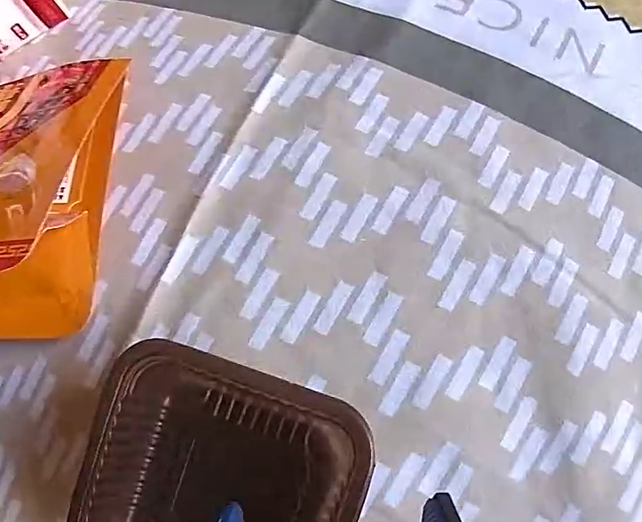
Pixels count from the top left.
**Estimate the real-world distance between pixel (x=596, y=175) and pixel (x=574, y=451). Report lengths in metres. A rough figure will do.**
0.12 m

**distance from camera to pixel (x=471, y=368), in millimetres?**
200 mm

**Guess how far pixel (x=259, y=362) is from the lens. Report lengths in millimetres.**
207 mm

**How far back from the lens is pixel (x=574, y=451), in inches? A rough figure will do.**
7 in

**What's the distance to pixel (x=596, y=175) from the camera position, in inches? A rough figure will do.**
9 in

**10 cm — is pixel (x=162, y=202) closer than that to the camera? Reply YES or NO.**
NO

